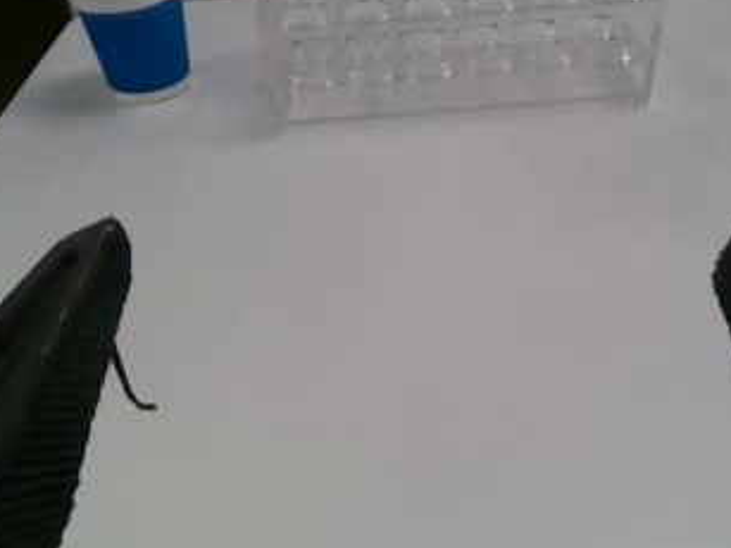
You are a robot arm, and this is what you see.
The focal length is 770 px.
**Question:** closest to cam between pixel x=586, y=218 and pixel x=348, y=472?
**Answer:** Pixel x=348, y=472.

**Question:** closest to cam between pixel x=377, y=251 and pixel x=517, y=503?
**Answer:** Pixel x=517, y=503.

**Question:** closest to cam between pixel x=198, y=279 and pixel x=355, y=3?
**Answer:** Pixel x=198, y=279.

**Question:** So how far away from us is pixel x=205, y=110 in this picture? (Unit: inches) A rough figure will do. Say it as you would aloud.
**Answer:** Twenty-one inches.

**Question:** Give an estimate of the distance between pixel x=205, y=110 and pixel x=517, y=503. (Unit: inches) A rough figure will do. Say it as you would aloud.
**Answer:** Fourteen inches.

